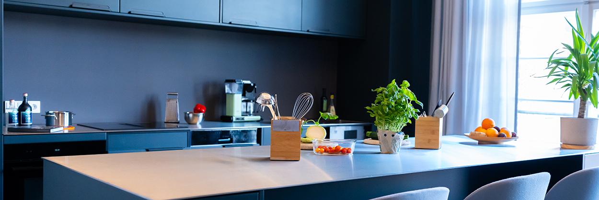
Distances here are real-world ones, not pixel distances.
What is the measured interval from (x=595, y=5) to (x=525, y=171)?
67.0 inches

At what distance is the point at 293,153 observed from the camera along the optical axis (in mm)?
2004

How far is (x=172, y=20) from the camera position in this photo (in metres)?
3.74

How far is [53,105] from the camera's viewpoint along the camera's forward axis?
368 cm

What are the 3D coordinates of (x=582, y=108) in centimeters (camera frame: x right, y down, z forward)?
(138, 4, 271)

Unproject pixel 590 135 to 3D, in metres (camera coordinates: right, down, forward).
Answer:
(1.39, 0.17, 2.65)

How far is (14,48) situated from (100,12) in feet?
2.07

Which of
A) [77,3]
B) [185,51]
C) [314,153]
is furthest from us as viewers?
[185,51]

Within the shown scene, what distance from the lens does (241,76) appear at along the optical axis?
4.52 metres

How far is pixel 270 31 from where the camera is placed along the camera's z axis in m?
4.23

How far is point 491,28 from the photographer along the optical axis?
4.19m

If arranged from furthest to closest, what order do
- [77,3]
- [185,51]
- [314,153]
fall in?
[185,51], [77,3], [314,153]

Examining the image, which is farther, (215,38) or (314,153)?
(215,38)

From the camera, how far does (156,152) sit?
87.6 inches

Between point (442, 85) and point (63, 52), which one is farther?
point (442, 85)

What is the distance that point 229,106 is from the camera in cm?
427

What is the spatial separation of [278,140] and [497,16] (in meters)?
2.76

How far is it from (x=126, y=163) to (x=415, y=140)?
130 cm

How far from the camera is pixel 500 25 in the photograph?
13.6 feet

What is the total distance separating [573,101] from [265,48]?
7.77ft

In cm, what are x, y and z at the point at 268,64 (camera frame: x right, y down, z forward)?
(-26, -30, 466)

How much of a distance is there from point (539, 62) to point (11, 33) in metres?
3.63

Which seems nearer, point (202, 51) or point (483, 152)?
point (483, 152)
